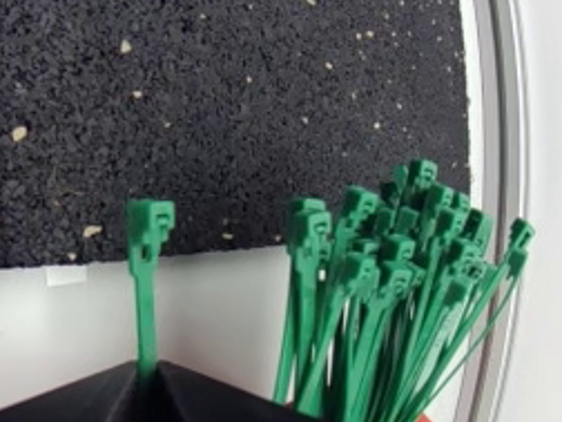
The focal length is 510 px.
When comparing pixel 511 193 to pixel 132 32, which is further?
pixel 511 193

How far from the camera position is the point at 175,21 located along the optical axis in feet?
0.549

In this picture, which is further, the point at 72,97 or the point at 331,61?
the point at 331,61

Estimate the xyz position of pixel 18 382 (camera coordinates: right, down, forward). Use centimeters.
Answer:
(-8.3, 5.6, 14.1)

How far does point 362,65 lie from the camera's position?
10.09 inches

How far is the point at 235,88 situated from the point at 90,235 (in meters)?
0.081

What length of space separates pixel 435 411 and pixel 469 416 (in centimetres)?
7.3

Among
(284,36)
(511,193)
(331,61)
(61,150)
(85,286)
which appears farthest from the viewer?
(511,193)

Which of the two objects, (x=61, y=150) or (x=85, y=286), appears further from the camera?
(x=85, y=286)

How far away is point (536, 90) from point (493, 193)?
0.117 m

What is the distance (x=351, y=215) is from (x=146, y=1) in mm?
99

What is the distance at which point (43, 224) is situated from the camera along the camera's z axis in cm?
13.6

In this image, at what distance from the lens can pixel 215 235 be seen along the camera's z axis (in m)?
0.186

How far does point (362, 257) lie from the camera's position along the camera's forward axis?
0.124m

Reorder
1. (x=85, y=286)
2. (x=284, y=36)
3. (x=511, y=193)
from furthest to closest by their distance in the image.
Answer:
1. (x=511, y=193)
2. (x=284, y=36)
3. (x=85, y=286)

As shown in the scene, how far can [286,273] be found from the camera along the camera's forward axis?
0.229 meters

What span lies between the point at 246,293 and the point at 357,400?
0.276 ft

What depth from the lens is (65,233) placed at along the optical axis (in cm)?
14.2

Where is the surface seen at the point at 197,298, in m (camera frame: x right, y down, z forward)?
(-0.032, 0.034, 0.195)

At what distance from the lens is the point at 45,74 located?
0.438ft

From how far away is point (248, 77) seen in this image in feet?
0.640

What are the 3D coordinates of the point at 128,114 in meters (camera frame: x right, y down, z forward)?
(-0.048, -0.031, 0.156)

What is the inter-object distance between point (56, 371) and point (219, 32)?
0.447 ft
